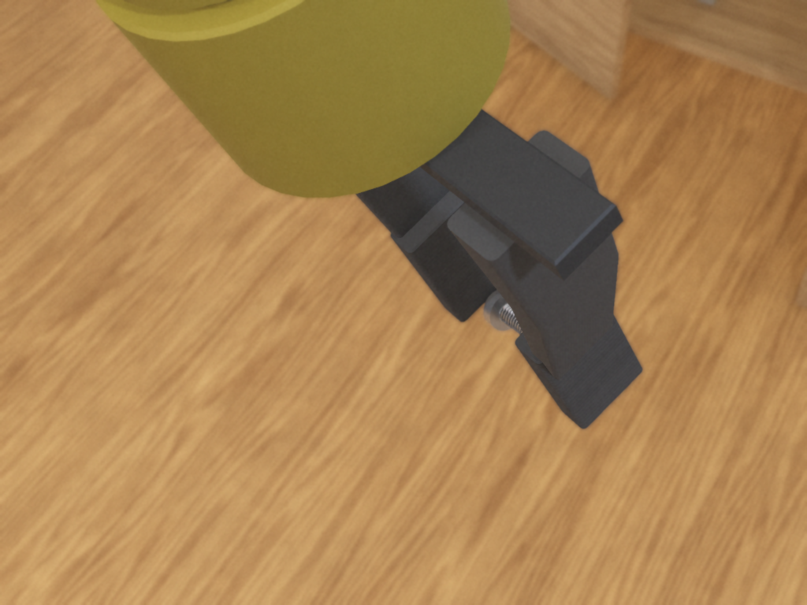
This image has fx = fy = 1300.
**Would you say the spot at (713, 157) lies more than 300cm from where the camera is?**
No

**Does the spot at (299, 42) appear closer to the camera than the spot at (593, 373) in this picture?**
Yes

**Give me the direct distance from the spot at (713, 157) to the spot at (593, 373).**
About 155.8cm

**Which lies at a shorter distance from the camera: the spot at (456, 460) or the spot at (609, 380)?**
The spot at (609, 380)

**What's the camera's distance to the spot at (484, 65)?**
About 22.6cm

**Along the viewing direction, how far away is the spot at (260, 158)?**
About 22.7cm

